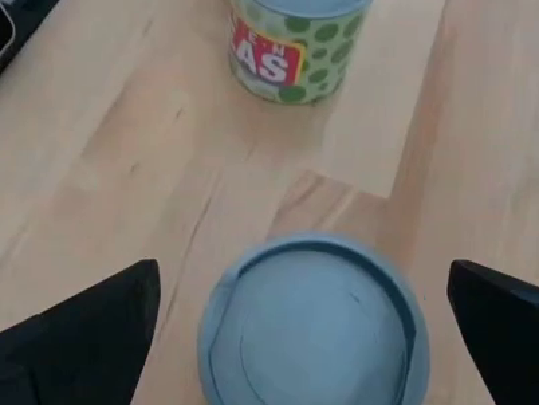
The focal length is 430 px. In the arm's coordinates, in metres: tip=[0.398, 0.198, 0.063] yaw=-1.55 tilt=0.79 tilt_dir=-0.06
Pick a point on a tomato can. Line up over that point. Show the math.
Tomato can: at (311, 335)
Where the gripper would land: (298, 296)
Error right in the picture ~ 0.004 m
Error up in the picture ~ -0.011 m
Picture right, in the arm's axes = (cos(yaw), sin(yaw)) = (cos(-1.55), sin(-1.55)) = (0.021, -1.000)
Picture up, in the arm's axes = (-sin(yaw), cos(yaw)) = (1.000, 0.021)
Move = error right * picture right + error up * picture up = 0.004 * (0.021, -1.000) + (-0.011) * (1.000, 0.021) = (-0.011, -0.004) m
Goal = tip + move = (0.398, 0.198) + (-0.011, -0.004) = (0.387, 0.194) m
Length of the move = sqrt((-0.011)**2 + (-0.004)**2) = 0.012 m
Lined up already (within 0.02 m)? 0.012 < 0.02, so yes
